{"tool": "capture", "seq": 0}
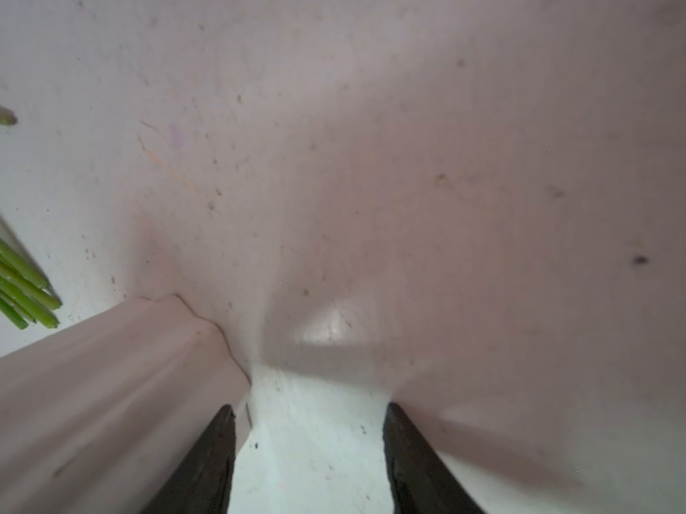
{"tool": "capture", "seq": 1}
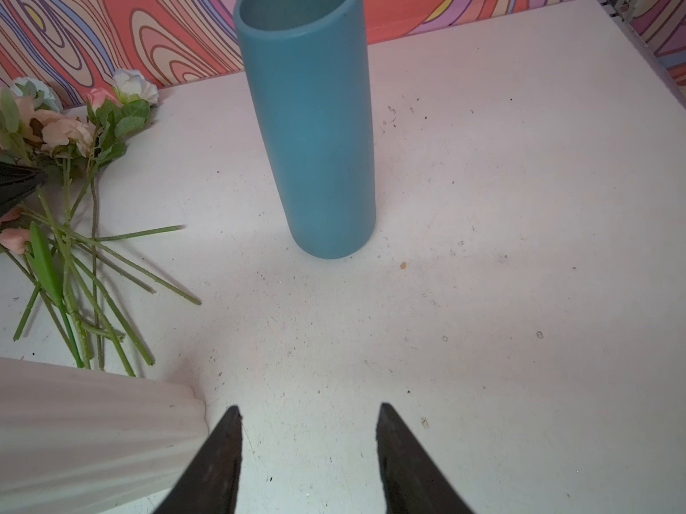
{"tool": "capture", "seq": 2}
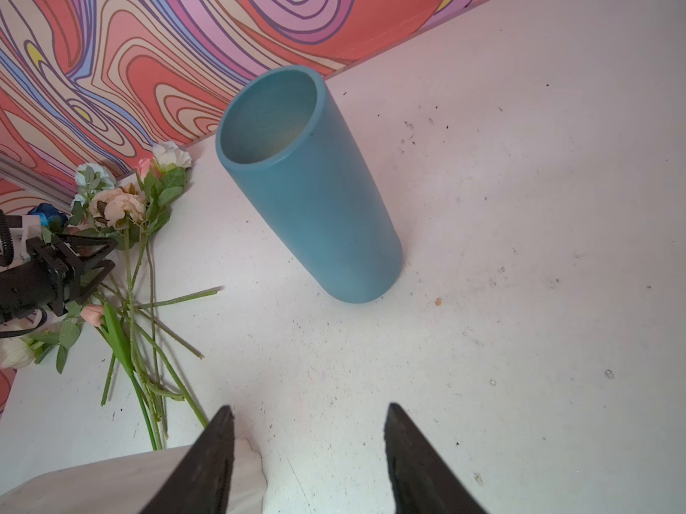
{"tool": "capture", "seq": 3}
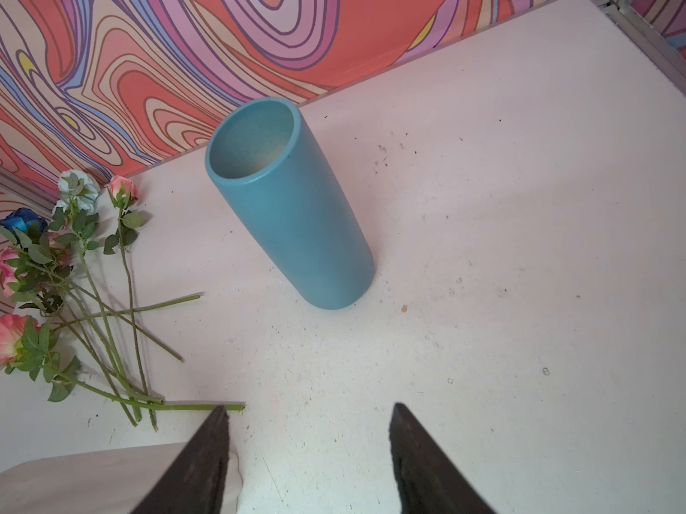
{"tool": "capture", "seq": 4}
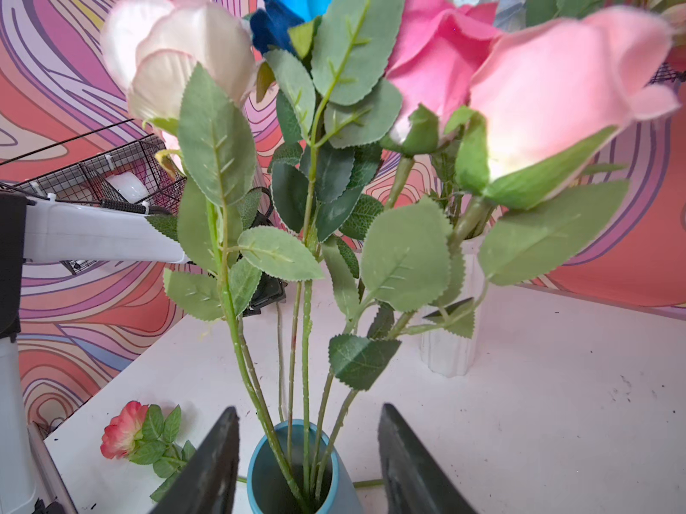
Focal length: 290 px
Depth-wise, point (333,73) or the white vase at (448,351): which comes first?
Point (333,73).
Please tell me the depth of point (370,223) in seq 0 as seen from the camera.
Approximately 8.6 cm.
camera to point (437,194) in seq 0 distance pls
Approximately 7.9 cm.
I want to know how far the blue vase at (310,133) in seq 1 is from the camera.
Approximately 18.6 cm.
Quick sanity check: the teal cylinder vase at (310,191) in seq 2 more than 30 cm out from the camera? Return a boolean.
False
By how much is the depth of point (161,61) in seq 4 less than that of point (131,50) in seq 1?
38.0 cm.
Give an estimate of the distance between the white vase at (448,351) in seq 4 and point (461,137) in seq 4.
Approximately 40.9 cm.
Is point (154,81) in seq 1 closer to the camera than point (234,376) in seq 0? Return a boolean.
False
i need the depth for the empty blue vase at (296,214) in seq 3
Approximately 20.0 cm.
